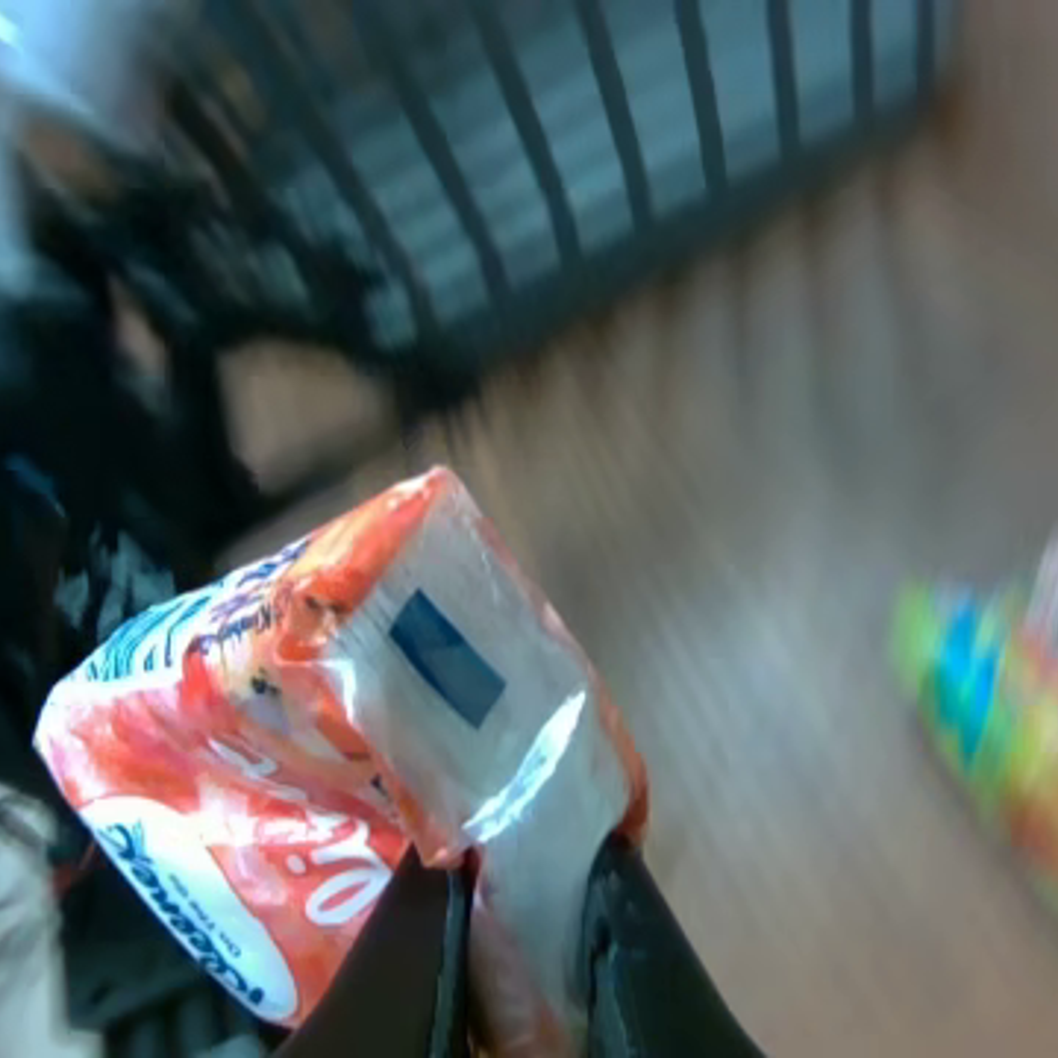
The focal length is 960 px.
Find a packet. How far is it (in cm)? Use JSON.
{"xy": [348, 706], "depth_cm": 7.6}
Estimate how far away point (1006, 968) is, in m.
0.246
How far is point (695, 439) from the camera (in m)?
0.371
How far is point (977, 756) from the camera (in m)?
0.274
